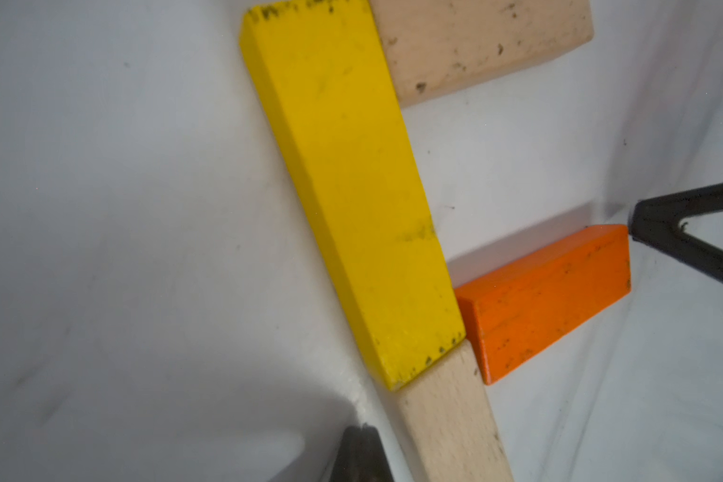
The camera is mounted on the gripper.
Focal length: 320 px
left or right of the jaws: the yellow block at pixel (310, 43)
I'd say left.
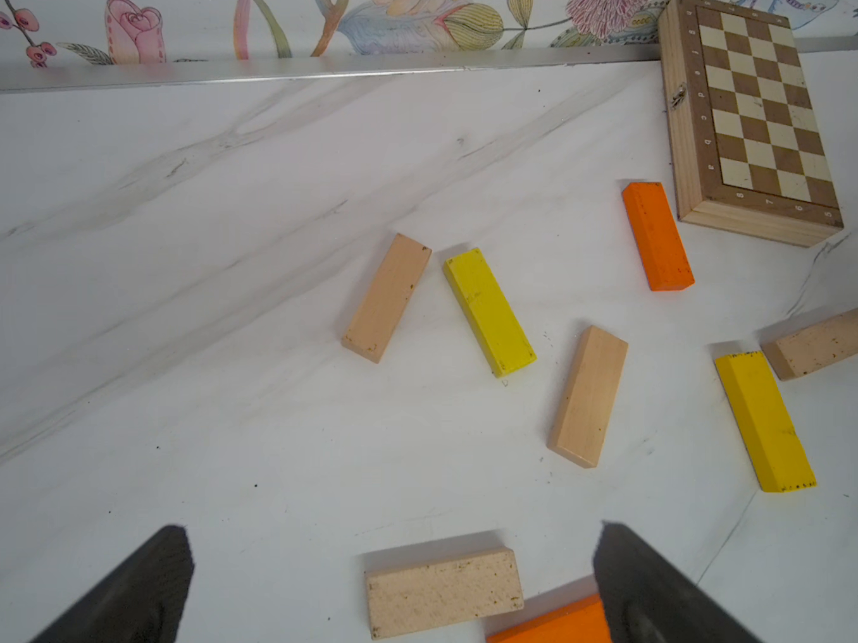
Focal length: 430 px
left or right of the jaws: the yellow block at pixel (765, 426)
I'd say right.
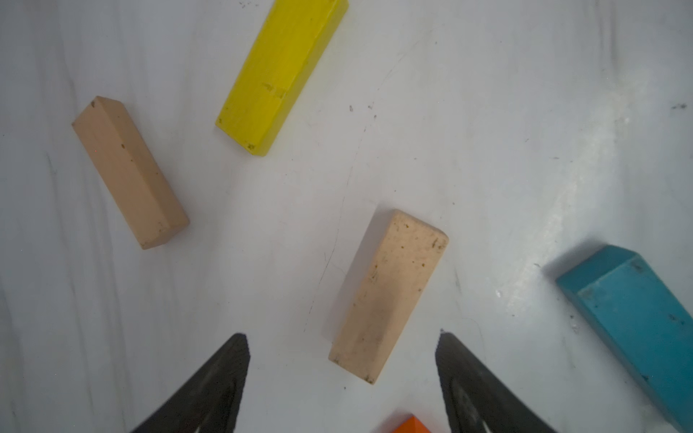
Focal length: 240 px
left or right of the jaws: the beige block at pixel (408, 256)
I'd say right.
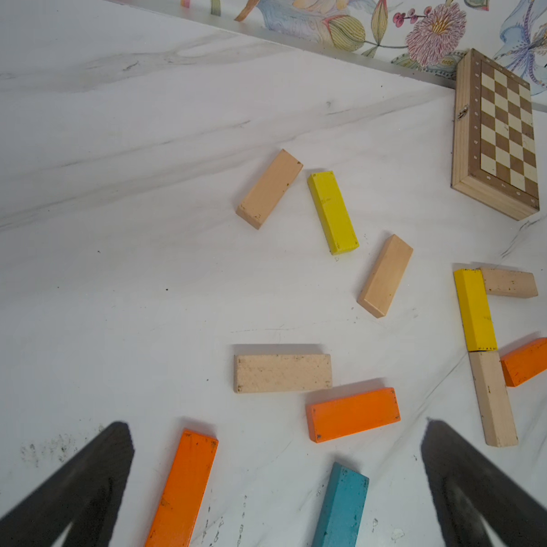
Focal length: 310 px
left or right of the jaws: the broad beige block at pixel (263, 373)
I'd say left.
